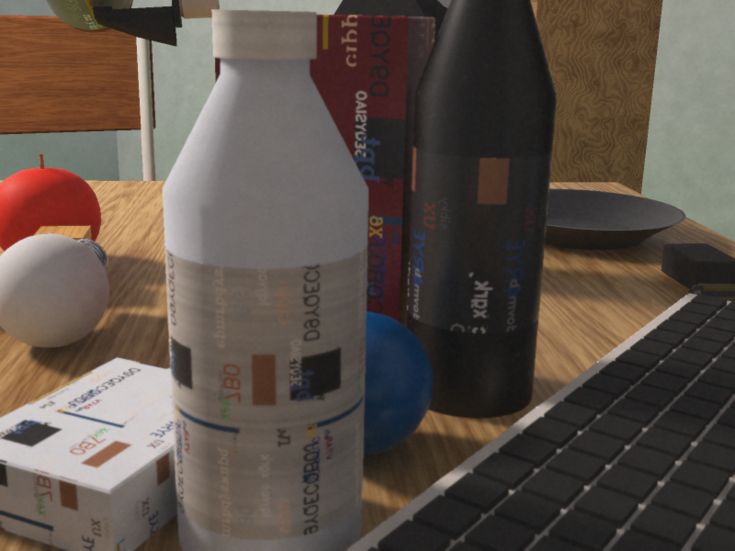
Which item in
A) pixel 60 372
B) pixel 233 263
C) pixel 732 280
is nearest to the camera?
pixel 233 263

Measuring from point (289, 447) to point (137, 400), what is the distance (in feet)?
0.32

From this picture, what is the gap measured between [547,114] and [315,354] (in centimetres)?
16.3

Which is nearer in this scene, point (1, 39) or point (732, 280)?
point (732, 280)

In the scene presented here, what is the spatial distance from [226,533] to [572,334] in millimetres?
276

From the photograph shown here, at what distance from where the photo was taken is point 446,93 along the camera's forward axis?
353 mm

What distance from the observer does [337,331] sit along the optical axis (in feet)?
0.85

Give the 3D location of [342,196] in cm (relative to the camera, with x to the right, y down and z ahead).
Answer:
(-0.7, -2.2, 24.9)

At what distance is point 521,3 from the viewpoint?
352 millimetres

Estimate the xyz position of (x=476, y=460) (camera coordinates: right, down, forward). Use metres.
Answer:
(0.040, 0.068, 0.320)

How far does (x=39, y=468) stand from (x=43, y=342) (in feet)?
0.56

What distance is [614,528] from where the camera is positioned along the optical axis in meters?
0.27

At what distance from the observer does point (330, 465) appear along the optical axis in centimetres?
26.9

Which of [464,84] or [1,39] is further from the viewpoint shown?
[1,39]

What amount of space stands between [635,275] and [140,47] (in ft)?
5.26

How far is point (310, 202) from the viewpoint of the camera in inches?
9.53

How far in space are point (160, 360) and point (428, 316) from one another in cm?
14.6

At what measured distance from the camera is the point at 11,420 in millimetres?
315

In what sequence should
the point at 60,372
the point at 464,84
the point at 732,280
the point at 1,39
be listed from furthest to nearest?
the point at 1,39 > the point at 732,280 > the point at 60,372 > the point at 464,84

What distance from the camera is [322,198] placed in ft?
0.80

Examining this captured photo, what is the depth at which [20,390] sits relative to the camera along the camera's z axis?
0.40 m

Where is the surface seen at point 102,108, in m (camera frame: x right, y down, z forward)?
(-0.595, -0.375, 1.969)
